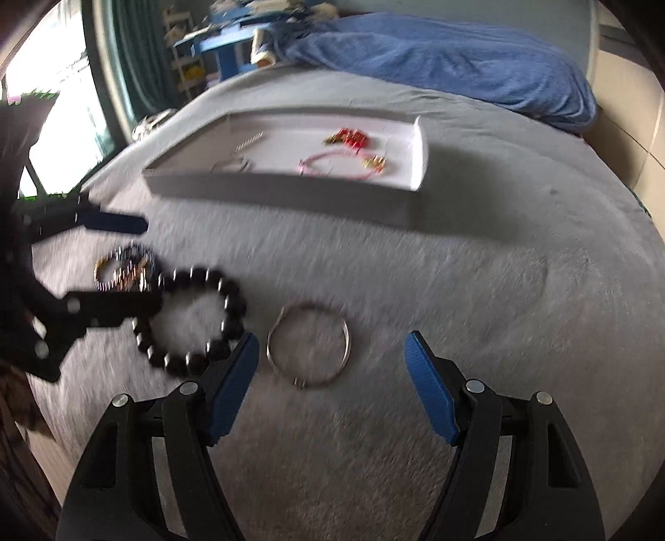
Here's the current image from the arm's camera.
So how far away from us is the surface at (x=277, y=211) in this picture (millimetres)?
206

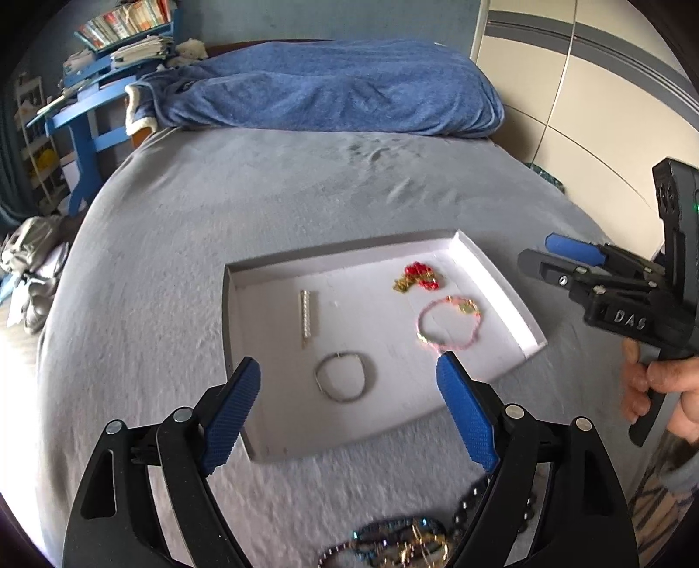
So how far away from us is the surface at (x=327, y=481) in this picture (millimetres)?
162

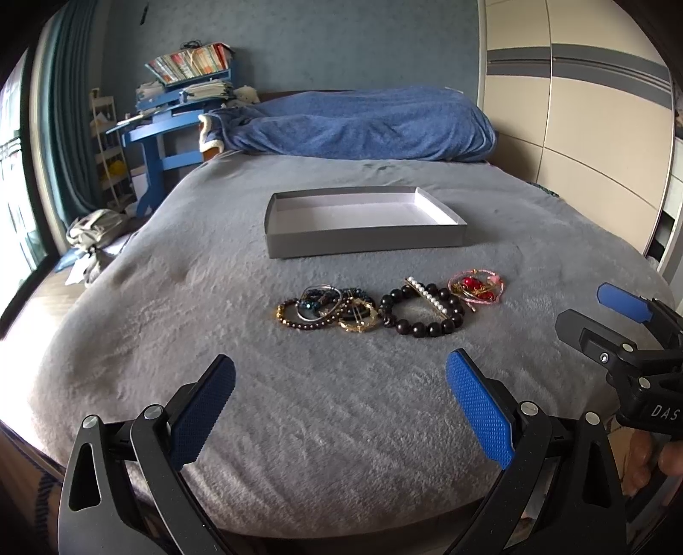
So how far away from us is the surface at (x=271, y=309) in this picture (millimetres)?
259

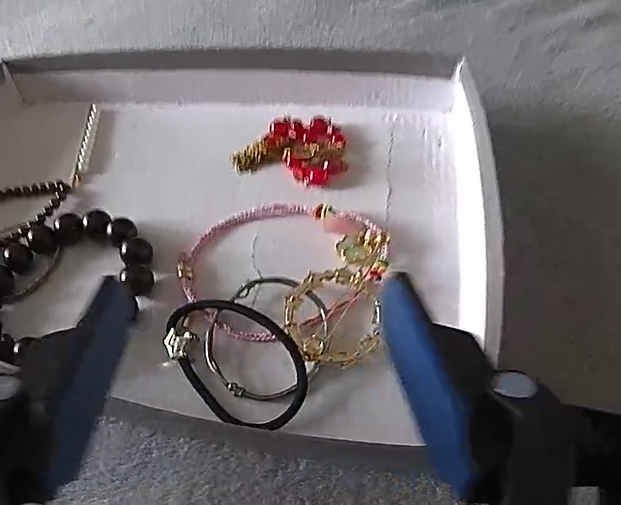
So how far away from us is the surface at (x=397, y=219) in this picture (millimetres)?
225

